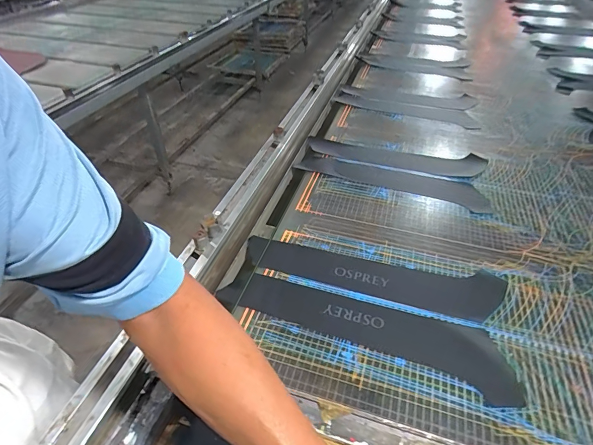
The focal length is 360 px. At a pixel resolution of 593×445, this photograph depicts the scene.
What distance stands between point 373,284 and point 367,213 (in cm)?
18.5

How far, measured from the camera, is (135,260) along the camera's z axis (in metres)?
0.272

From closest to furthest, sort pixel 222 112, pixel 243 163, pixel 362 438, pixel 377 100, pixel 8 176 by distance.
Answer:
pixel 8 176 → pixel 362 438 → pixel 377 100 → pixel 243 163 → pixel 222 112

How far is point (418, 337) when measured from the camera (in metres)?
0.526

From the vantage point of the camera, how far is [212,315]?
0.306 metres

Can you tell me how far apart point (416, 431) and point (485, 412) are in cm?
10.6

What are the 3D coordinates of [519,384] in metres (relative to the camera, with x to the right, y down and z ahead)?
(0.295, 0.214, 0.475)

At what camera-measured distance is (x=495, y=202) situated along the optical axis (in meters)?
0.782

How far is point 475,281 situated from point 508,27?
6.853ft

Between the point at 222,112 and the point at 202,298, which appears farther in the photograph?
the point at 222,112

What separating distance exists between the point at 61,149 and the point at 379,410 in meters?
0.439

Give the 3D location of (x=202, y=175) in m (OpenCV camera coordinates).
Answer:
(-0.576, -0.287, 2.195)

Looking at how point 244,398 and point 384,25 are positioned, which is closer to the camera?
point 244,398

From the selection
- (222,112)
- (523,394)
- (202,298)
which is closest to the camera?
(202,298)

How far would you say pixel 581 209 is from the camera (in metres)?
0.757

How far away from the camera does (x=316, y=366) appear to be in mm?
495

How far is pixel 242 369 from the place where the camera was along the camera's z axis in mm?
289

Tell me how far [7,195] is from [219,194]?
1929mm

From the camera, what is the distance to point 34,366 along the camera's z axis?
0.440m

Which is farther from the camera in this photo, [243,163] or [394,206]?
[243,163]

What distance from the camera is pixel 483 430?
17.16 inches

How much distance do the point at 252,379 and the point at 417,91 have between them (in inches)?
47.25

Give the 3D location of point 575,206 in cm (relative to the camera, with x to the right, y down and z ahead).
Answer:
(59.1, -3.4, 76.2)
